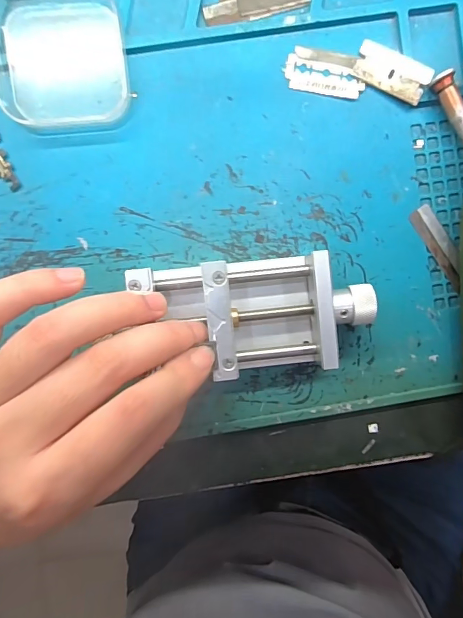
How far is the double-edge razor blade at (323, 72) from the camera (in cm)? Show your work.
Endpoints: (284, 63), (361, 94)
Real size: about 4.4 cm
Size in the image = sqrt((361 - 284)^2 + (94 - 63)^2) = 83 px
Focal length: about 410 px
Depth = focal length * real size / size in the image = 410 * 4.4 / 83 = 21.7 cm
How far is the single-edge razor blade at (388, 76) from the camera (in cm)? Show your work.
Endpoints: (359, 49), (431, 82)
Real size: about 4.2 cm
Size in the image = sqrt((431 - 359)^2 + (82 - 49)^2) = 79 px
Depth = focal length * real size / size in the image = 410 * 4.2 / 79 = 21.8 cm
